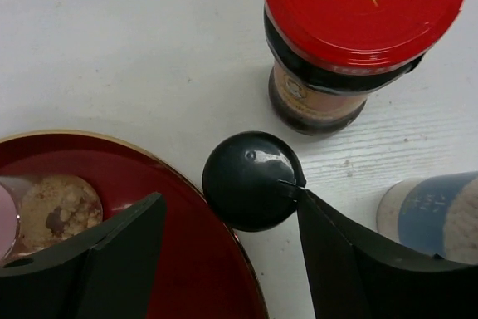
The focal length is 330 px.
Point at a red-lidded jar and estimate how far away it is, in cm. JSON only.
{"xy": [353, 21], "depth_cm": 10.6}
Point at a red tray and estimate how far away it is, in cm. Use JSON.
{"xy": [207, 307], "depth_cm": 22.4}
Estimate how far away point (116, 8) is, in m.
0.26
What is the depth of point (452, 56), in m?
0.23
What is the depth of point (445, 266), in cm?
6.5
